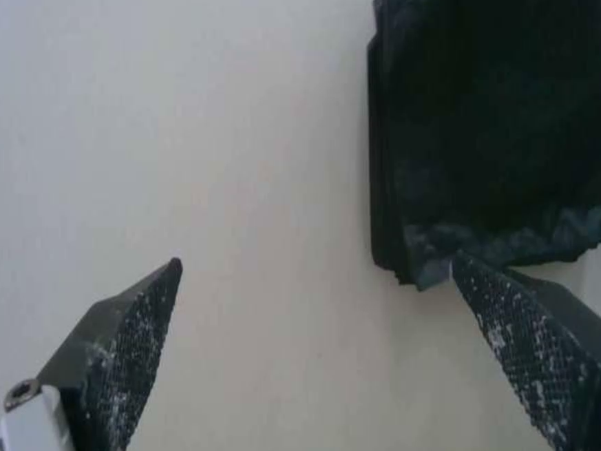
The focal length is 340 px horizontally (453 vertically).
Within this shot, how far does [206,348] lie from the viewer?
466 millimetres

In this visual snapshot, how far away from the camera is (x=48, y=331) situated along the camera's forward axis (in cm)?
45.5

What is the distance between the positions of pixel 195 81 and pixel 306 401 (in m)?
0.36

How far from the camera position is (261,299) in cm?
45.2

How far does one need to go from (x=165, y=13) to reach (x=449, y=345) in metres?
0.51

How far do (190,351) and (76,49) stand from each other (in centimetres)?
33.2

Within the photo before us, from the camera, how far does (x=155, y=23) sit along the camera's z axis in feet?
1.35

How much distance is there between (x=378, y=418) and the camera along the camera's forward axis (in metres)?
0.48

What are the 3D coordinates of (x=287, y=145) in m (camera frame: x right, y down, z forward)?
(-0.016, -0.076, 0.426)

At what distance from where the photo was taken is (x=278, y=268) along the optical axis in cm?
44.6

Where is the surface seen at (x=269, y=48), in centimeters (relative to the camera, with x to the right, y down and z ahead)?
(-3.8, -16.2, 41.2)

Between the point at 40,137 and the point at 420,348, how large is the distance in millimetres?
558

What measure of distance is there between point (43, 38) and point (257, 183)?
0.994 ft

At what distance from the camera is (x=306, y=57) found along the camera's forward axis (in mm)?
413

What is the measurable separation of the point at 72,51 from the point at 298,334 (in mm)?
403

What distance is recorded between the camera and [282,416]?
0.48m

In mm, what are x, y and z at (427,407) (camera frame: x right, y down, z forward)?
(183, 198, 483)

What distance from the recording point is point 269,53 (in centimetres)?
41.3
